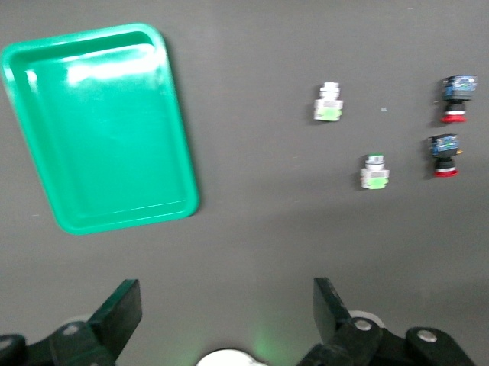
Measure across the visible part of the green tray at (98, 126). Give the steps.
True span ~ 33.2 cm
Edges: (78, 33), (121, 228)
Span in the image = sqrt((121 - 78)**2 + (228 - 33)**2) = 200 px
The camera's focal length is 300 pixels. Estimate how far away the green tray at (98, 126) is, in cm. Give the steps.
Distance = focal length * true span / span in the image = 300 * 33.2 / 200 = 49.8 cm
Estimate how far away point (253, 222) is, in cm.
58.2
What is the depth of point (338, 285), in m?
0.627
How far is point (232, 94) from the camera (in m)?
0.515
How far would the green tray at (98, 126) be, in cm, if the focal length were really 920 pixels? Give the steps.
Distance = focal length * true span / span in the image = 920 * 33.2 / 200 = 152.7 cm
